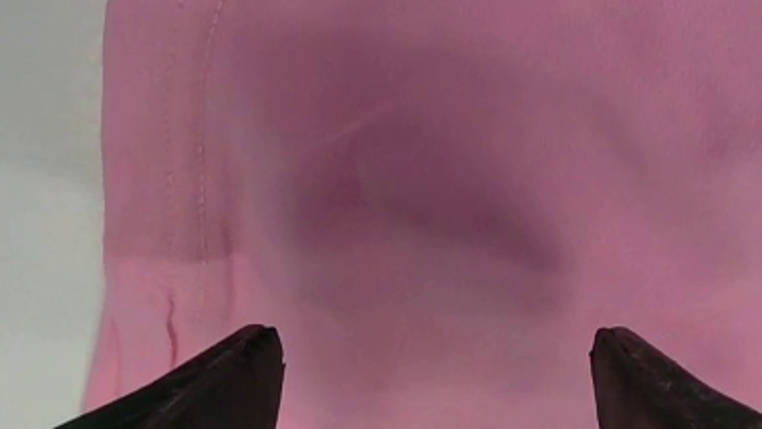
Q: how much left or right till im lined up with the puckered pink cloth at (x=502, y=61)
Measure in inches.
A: right: 0.5 in
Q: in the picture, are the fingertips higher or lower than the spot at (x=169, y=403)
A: higher
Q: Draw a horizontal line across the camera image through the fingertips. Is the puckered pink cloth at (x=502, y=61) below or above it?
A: above
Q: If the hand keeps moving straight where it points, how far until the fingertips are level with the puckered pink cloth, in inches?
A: ~1.7 in
